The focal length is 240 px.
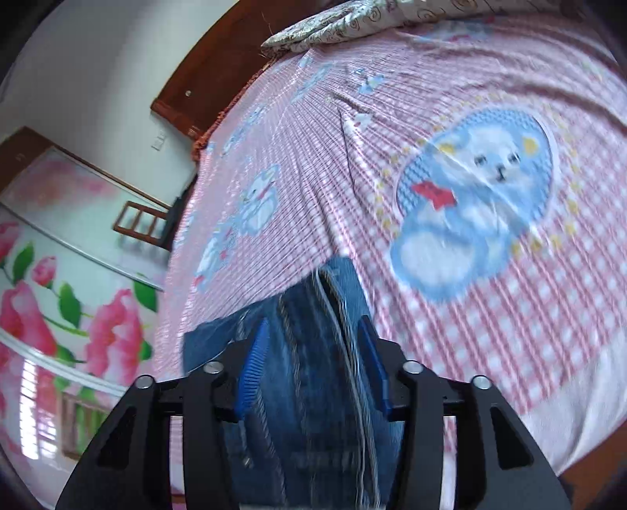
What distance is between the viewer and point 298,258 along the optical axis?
0.885 feet

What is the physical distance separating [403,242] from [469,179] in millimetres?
79

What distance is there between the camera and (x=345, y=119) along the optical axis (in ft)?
1.078

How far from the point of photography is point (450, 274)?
0.488 ft

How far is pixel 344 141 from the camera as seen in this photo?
12.00 inches

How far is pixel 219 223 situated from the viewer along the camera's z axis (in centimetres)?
52.9

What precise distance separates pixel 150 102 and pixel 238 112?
1.239m

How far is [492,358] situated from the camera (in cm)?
10.7

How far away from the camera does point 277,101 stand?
0.752 m

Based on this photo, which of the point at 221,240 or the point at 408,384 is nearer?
the point at 408,384

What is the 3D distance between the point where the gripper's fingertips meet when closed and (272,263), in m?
0.181

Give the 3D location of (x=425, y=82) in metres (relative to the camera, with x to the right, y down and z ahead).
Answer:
(0.151, -0.244, 0.235)

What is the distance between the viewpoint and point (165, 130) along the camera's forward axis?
172.5 centimetres

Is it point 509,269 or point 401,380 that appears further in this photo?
point 509,269

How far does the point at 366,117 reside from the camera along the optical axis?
29.3 cm

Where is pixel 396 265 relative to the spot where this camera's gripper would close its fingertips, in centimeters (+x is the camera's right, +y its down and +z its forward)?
(6.3, -3.5, 5.5)

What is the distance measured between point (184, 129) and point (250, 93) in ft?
3.067

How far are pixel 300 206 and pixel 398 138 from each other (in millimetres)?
149

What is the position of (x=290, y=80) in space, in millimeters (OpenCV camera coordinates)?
(-94, -723, 762)

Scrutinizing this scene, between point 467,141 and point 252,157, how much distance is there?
0.544m

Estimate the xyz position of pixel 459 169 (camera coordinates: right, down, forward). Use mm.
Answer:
(125, -81, 171)

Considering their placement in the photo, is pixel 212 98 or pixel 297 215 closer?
pixel 297 215

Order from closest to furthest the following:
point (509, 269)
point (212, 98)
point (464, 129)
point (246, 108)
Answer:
point (509, 269)
point (464, 129)
point (246, 108)
point (212, 98)

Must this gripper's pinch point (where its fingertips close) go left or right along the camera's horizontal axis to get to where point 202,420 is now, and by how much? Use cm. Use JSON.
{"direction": "left", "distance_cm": 3.2}

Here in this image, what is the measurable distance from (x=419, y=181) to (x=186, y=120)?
219.5 centimetres

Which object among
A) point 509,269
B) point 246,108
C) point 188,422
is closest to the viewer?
point 188,422

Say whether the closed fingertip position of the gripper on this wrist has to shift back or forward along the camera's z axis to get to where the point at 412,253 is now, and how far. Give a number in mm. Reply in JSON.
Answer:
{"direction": "forward", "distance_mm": 48}
